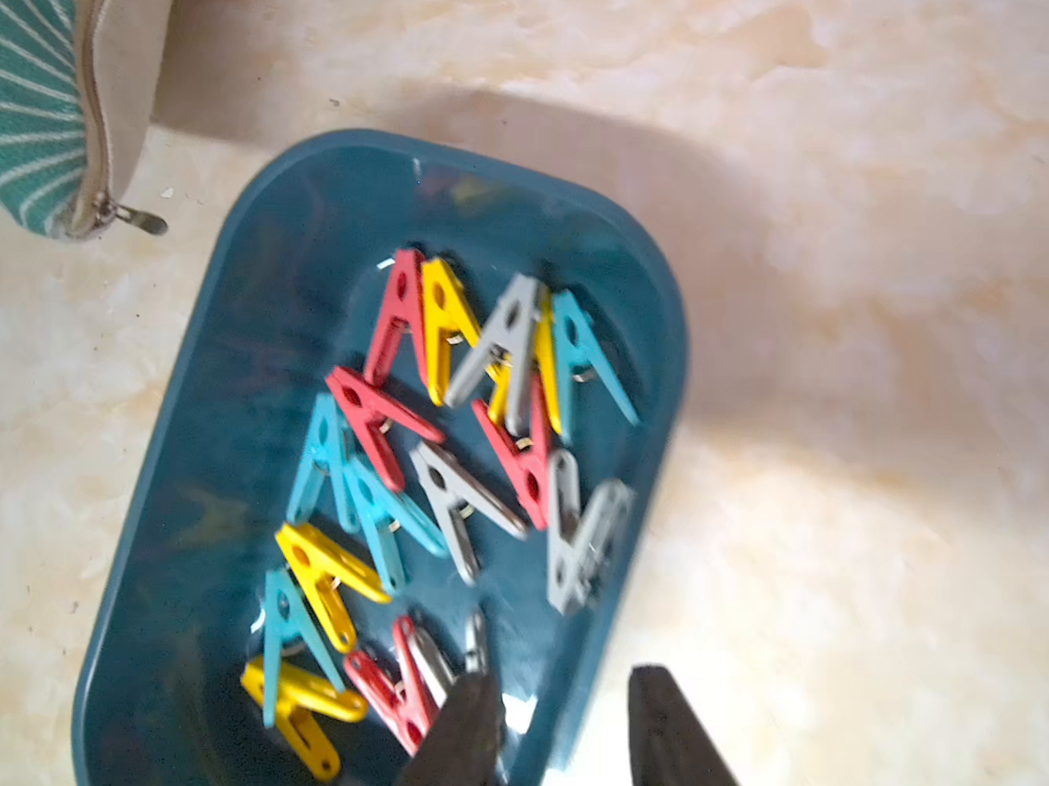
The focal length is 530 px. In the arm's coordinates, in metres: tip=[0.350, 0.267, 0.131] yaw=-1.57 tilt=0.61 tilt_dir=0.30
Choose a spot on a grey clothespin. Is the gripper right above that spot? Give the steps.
Grey clothespin: pixel (585, 547)
Where the gripper would land: (611, 628)
Offset right in the picture ≈ -0.014 m
Offset up in the picture ≈ 0.017 m
Picture right, in the arm's axes = (cos(yaw), sin(yaw)) = (cos(-1.57), sin(-1.57)) = (0.001, -1.000)
Picture up, in the arm's axes = (-sin(yaw), cos(yaw)) = (1.000, 0.001)
Move = offset right × picture right + offset up × picture up = -0.014 × (0.001, -1.000) + 0.017 × (1.000, 0.001) = (0.017, 0.014) m
Goal = tip + move = (0.350, 0.267) + (0.017, 0.014) = (0.367, 0.281) m
Distance to move = √(0.017² + 0.014²) = 0.022 m
Lined up (within 0.02 m)? 0.022 ≥ 0.02, so no
